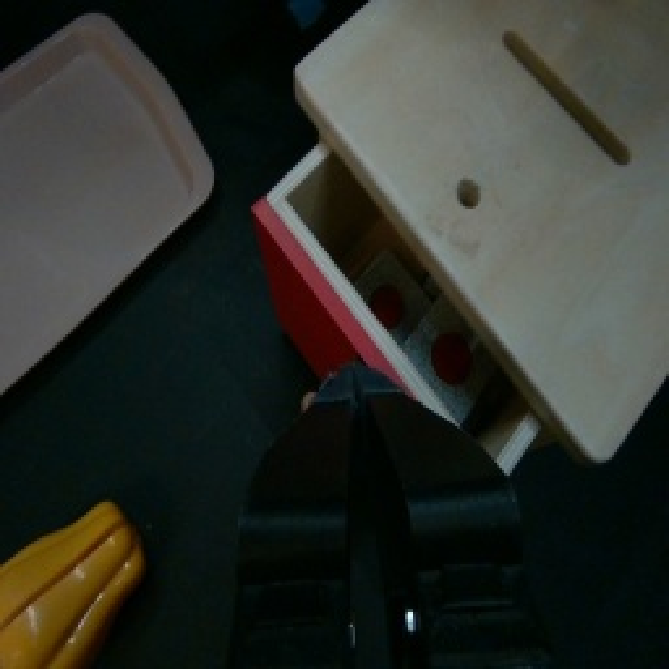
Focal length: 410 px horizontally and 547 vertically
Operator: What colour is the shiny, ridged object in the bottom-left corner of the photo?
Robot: It is yellow-orange.
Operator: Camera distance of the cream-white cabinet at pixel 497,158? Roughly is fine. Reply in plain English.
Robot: Looks like 155 mm.
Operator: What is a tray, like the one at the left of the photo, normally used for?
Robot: Carrying or serving items
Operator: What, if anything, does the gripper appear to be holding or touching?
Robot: Its closed tips appear to be at the red front of the open drawer, with nothing clearly held between them.
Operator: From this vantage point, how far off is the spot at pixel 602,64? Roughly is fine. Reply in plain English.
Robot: The depth is 167 mm.
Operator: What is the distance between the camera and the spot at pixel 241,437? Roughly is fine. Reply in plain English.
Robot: The spot at pixel 241,437 sits about 237 mm away.
